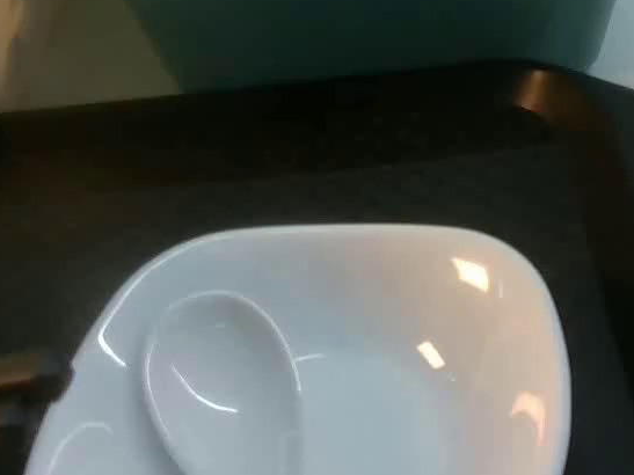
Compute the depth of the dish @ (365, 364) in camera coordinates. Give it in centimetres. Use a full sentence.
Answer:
In camera coordinates, the dish @ (365, 364) has a depth of 29 cm.
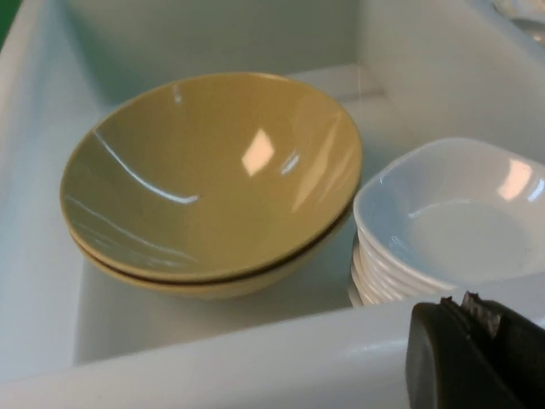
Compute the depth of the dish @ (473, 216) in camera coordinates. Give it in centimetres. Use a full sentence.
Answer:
In camera coordinates, the dish @ (473, 216) has a depth of 33 cm.
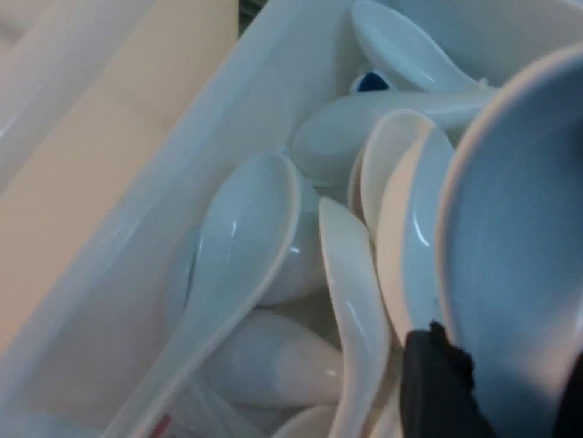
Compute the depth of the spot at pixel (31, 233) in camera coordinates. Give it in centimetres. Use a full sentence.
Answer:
In camera coordinates, the spot at pixel (31, 233) has a depth of 32 cm.
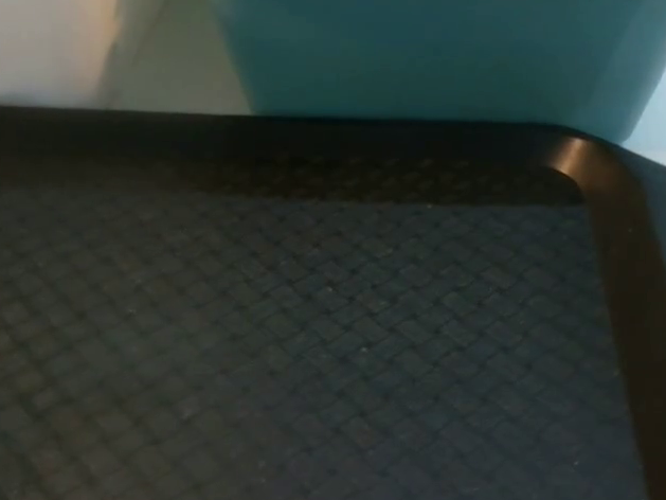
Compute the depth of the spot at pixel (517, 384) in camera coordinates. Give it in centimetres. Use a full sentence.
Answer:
In camera coordinates, the spot at pixel (517, 384) has a depth of 29 cm.
